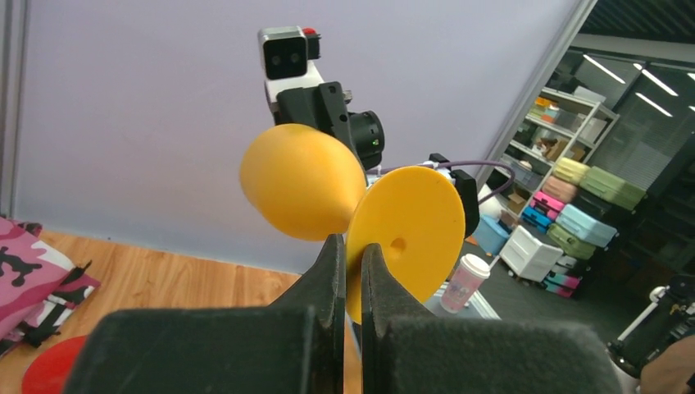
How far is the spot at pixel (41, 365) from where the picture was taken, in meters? 0.268 meters
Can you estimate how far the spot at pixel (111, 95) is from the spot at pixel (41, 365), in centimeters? 56.1 centimeters
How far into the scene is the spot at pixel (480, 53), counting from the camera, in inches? 32.6 inches
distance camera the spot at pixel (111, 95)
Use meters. 0.666 meters
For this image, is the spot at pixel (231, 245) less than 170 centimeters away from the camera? yep
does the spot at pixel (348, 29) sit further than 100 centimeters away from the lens nope
